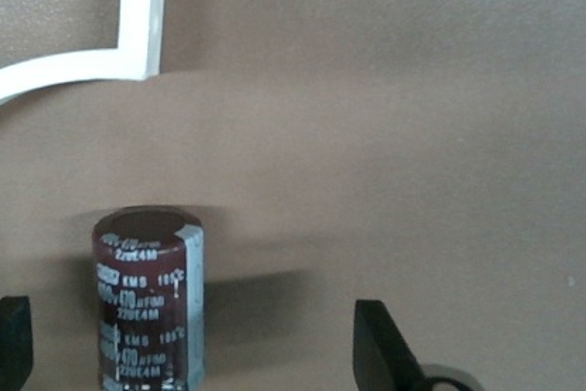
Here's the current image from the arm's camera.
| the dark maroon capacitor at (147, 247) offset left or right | left 0.4 inches |
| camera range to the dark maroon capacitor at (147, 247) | 5.4 inches |
